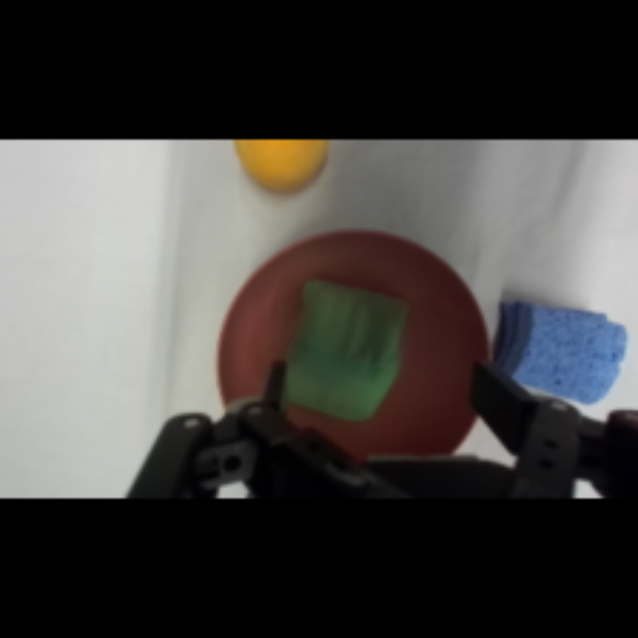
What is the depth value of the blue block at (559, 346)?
Roughly 237 mm from the viewpoint.
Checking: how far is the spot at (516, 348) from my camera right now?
That's 247 mm.
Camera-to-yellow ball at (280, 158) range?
Estimated at 213 mm.
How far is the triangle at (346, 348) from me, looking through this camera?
I'd say 248 mm.
